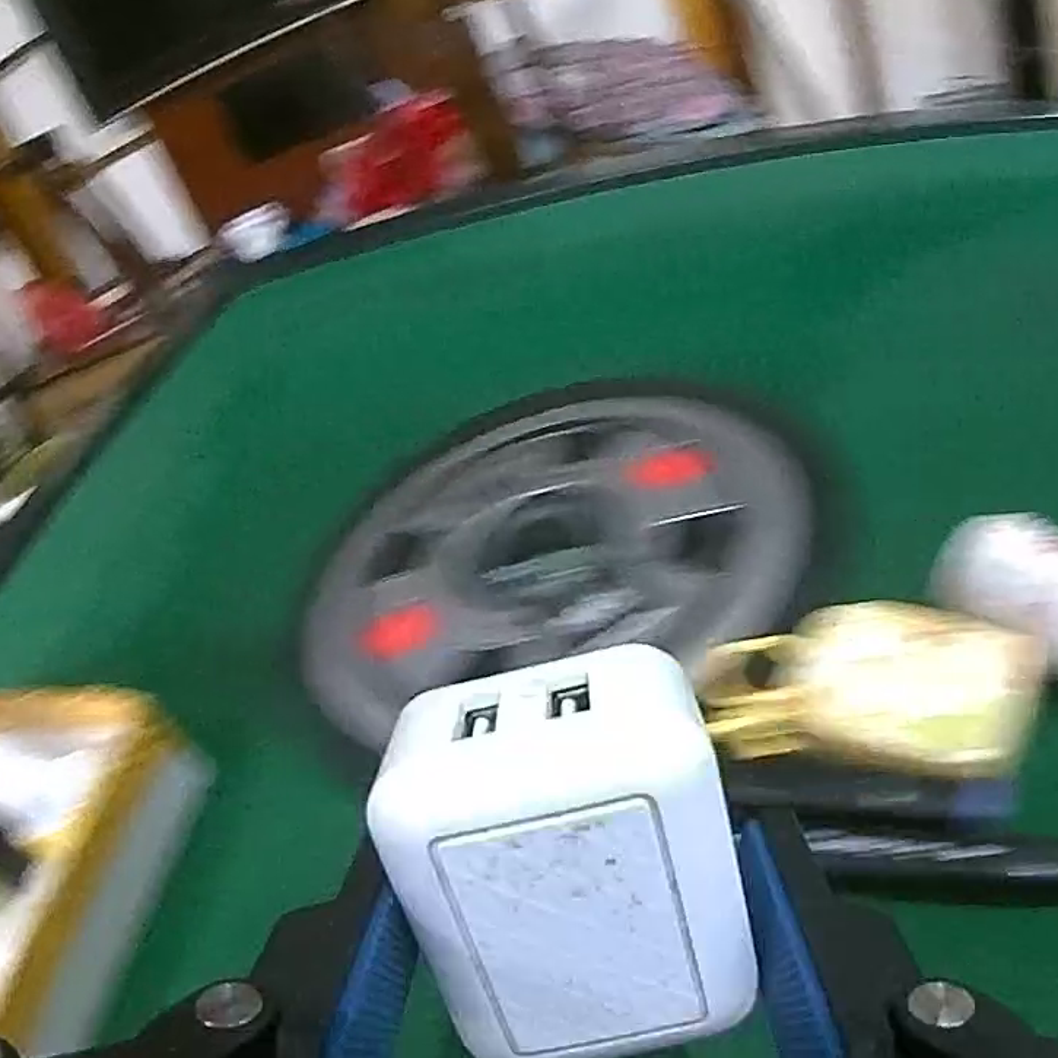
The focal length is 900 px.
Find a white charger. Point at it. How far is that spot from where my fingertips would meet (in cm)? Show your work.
Where the fingertips would meet: at (591, 842), depth ≈ 12.9 cm
White charger: at (553, 838), depth ≈ 9.2 cm
Ahead = object depth − fingertip depth = 9.2 − 12.9 = -3.7 cm
Right of the fingertips ≈ -0.4 cm
Down from the fingertips ≈ -1.1 cm
Straight-line distance = √(ahead² + right² + down²) = √((-3.7)² + (-0.4)² + (-1.1)²) = 3.9 cm
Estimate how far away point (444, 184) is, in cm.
189.1
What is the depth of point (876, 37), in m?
1.754
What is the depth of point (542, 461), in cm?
38.5
